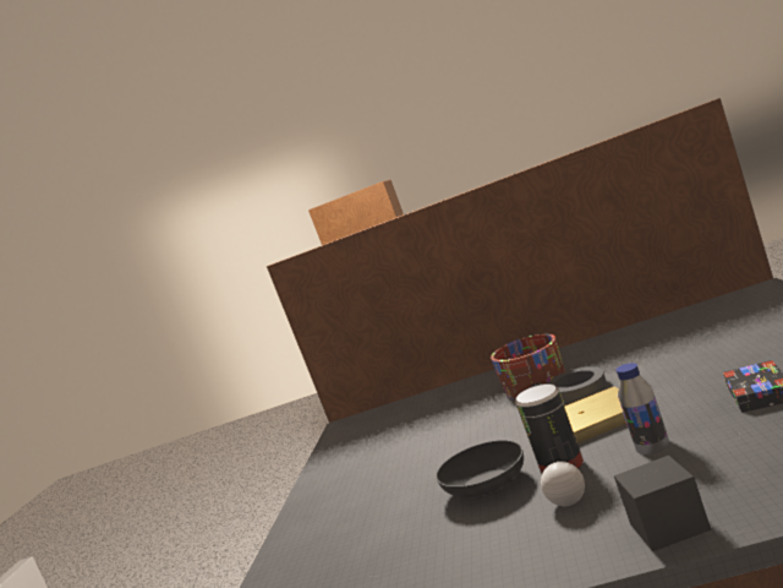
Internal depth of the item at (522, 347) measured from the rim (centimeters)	8
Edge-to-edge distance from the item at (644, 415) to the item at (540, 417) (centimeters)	7
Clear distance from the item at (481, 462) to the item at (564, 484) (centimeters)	7
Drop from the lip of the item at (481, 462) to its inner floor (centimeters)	4
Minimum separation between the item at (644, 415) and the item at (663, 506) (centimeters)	15
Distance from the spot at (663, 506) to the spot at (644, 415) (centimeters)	22
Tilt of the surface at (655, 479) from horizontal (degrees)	0
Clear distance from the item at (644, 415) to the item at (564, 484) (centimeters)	11
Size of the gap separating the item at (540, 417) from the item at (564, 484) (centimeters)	4
